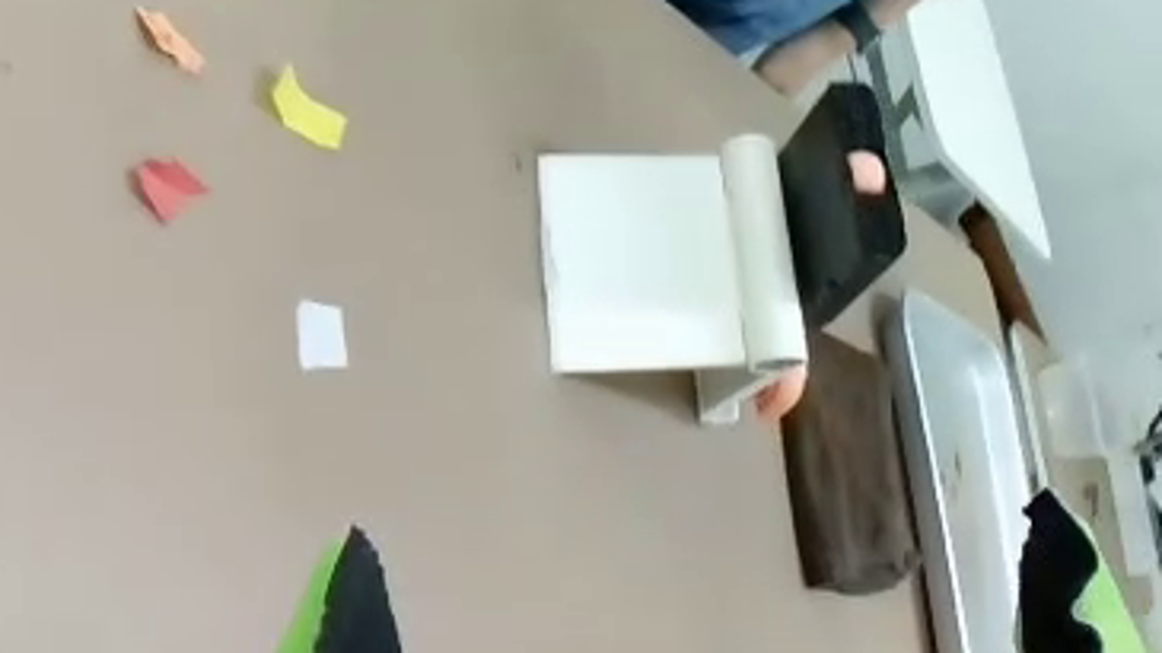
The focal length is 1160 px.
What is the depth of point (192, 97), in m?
0.36
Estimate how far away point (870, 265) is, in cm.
47.2
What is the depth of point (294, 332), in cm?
36.7
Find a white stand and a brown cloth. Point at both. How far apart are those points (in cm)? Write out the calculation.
White stand: at (666, 250), depth ≈ 51.5 cm
Brown cloth: at (845, 466), depth ≈ 69.9 cm
Offset across the image ≈ 19.2 cm
Depth offset = 69.9 − 51.5 = 18.4 cm
Distance = √(offset across the image² + depth offset²) = √(19.2² + 18.4²) = 26.6 cm
